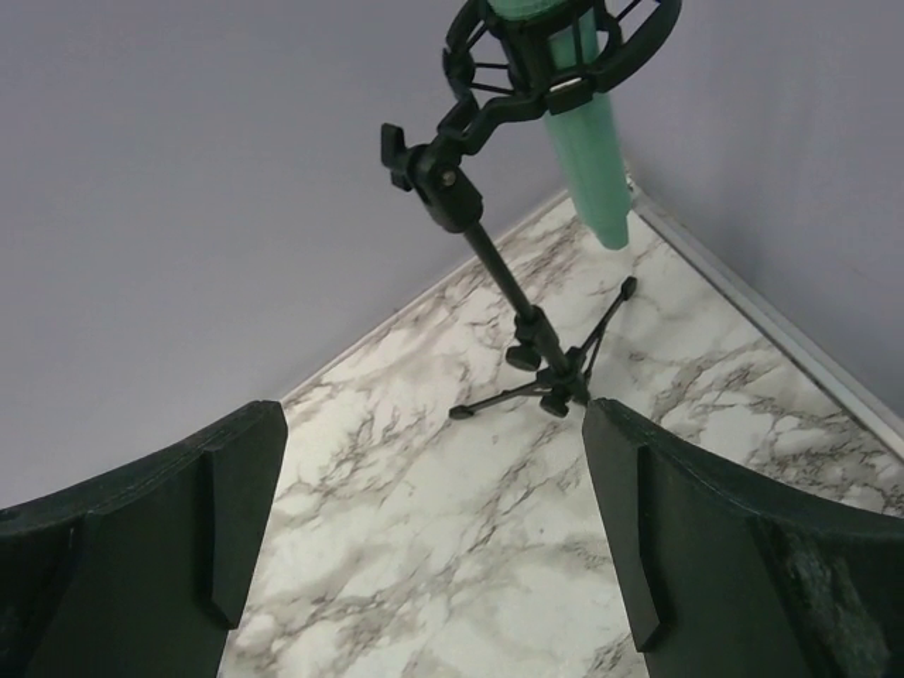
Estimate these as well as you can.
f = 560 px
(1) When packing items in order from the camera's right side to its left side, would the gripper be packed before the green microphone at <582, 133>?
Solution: no
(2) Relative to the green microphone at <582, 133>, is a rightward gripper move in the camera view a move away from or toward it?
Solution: toward
